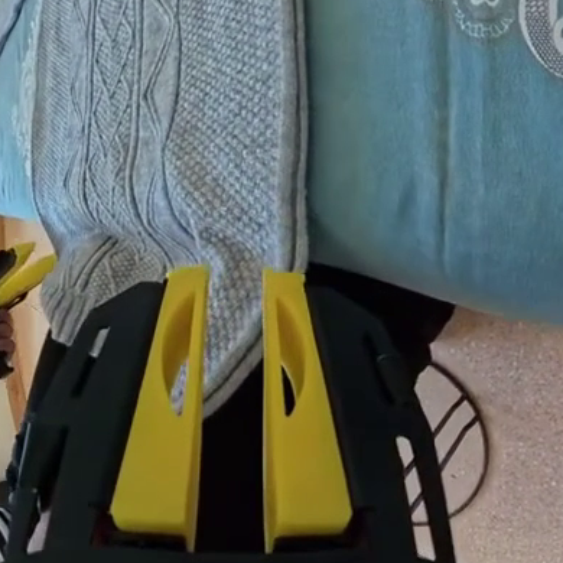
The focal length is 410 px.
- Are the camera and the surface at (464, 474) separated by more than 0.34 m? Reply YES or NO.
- YES
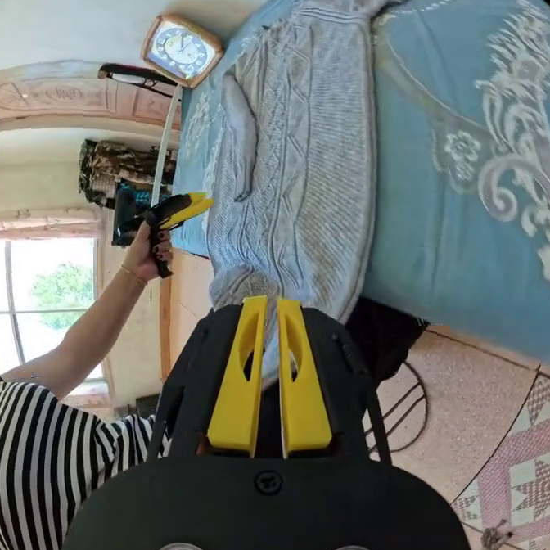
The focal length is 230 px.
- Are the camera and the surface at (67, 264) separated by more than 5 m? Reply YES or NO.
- NO
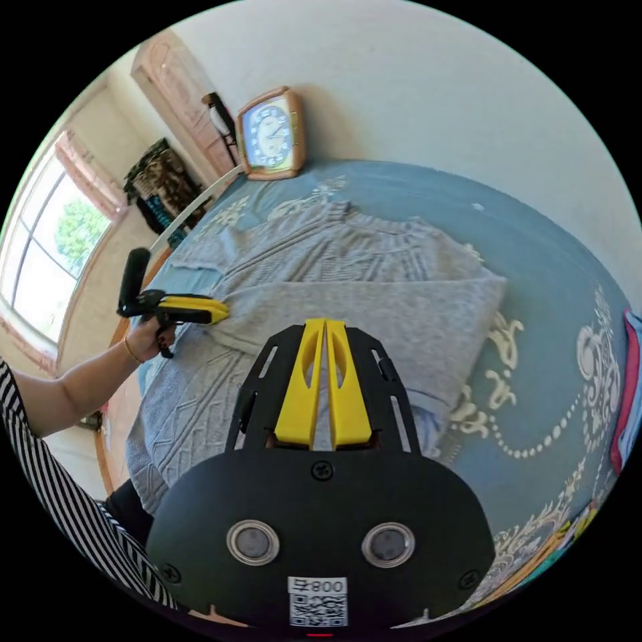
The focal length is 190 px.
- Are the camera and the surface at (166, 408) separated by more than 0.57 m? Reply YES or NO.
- NO
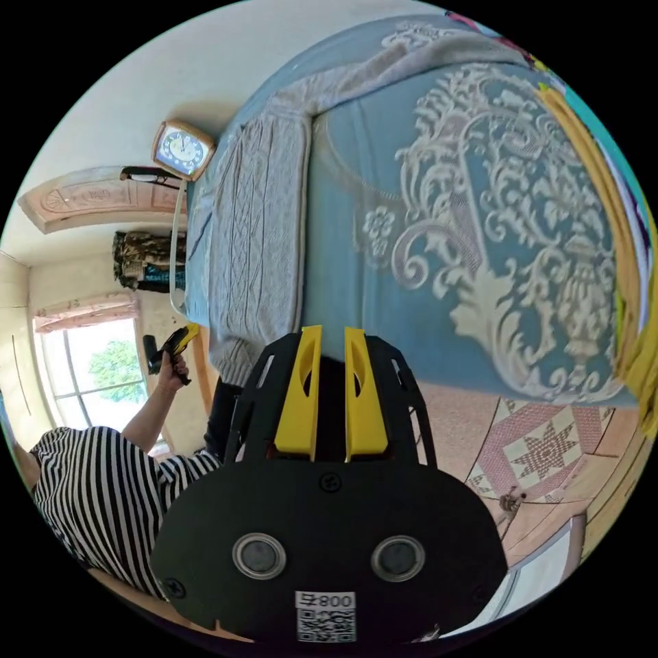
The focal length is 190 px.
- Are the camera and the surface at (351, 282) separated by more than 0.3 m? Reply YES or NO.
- NO
